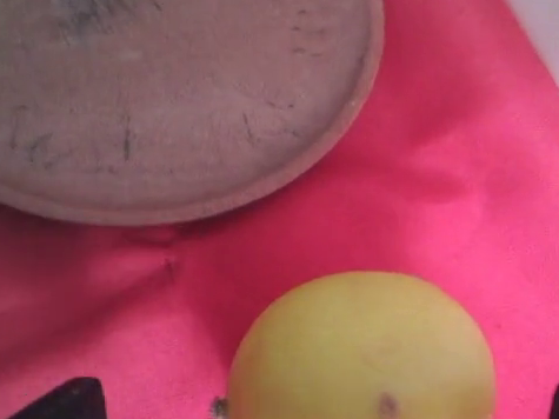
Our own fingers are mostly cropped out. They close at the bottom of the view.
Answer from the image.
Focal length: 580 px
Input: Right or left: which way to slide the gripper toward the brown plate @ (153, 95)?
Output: Left.
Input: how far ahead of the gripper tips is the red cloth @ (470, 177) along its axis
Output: About 0.079 m.
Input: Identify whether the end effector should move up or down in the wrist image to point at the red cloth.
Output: Up.
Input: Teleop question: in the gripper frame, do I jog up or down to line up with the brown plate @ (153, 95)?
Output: Up.
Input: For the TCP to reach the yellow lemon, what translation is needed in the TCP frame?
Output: Right: 0.008 m, then up: 0.008 m, then back: 0.004 m.
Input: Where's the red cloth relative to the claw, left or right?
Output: Right.
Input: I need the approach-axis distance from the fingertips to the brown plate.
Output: About 0.078 m.
